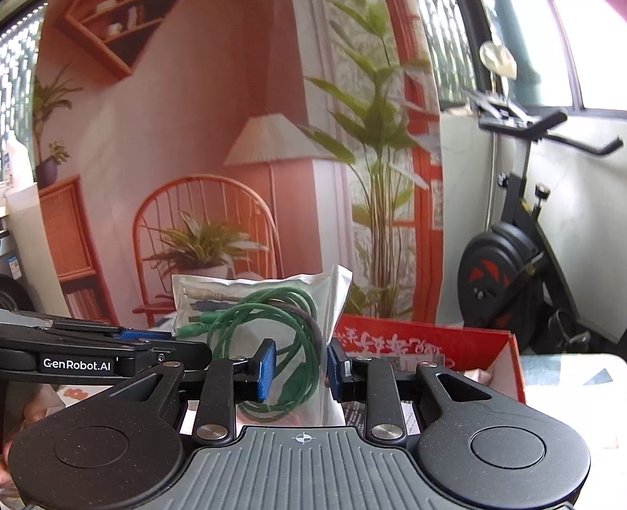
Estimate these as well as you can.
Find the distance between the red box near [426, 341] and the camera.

Maybe 30.0 cm.

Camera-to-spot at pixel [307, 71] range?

Approximately 67.7 cm.

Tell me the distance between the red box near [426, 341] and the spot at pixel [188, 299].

Around 24.7 cm, point to point.

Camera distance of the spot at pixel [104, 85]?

That's 58.3 cm.

